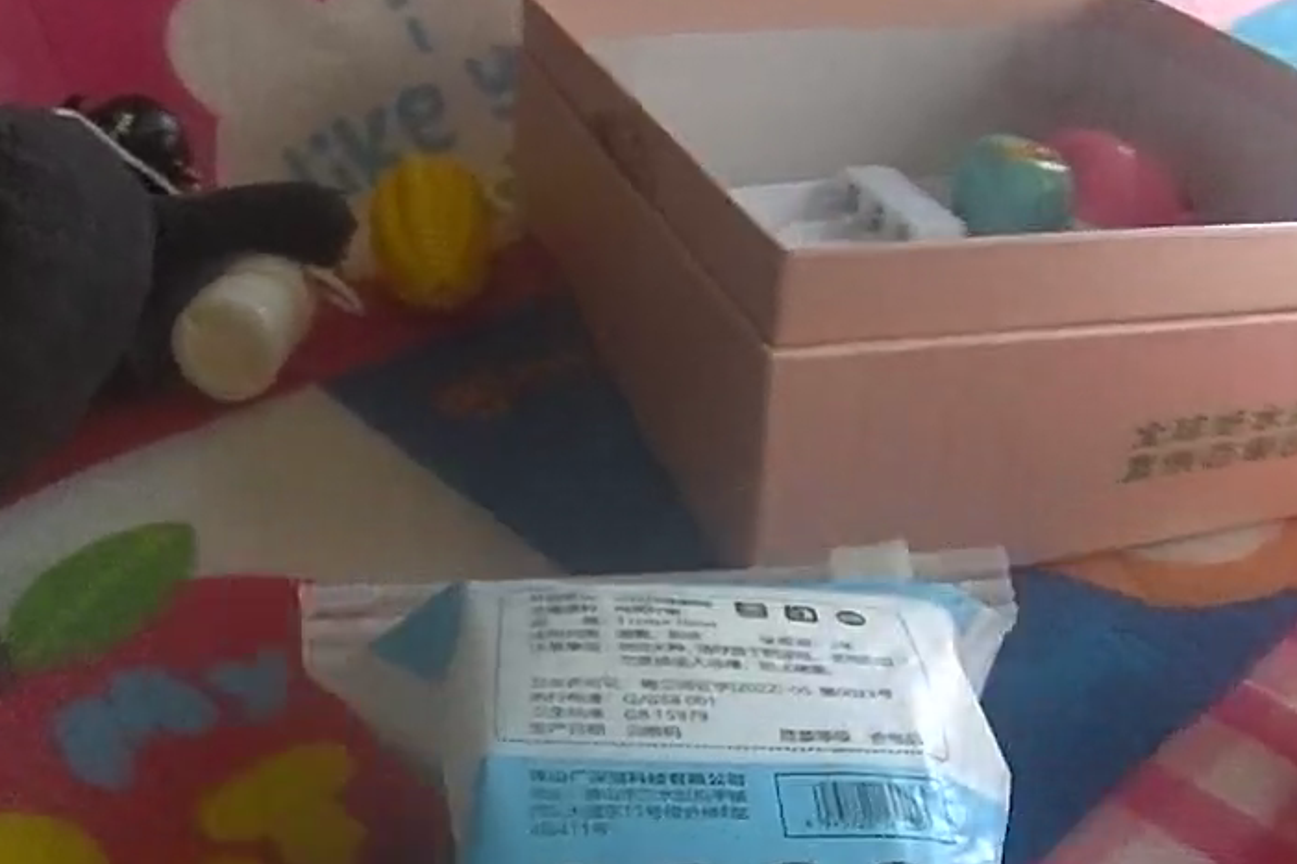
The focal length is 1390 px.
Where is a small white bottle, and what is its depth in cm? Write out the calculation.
Location: (239, 324)
Opposite edges: (198, 393), (283, 260)
Span in the image = √((283 - 198)² + (393 - 260)²) = 158 px
True span ≈ 3.6 cm
Distance from the camera = focal length × true span / span in the image = 1390 × 3.6 / 158 = 31.7 cm
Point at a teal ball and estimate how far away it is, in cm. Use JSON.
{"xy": [1011, 185], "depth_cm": 35.7}
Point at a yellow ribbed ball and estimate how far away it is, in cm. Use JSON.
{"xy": [426, 224], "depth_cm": 32.9}
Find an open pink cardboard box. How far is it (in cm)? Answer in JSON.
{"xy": [1072, 370], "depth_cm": 23.4}
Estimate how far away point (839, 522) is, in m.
0.238
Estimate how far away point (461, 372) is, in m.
0.315
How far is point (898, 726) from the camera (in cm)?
13.5
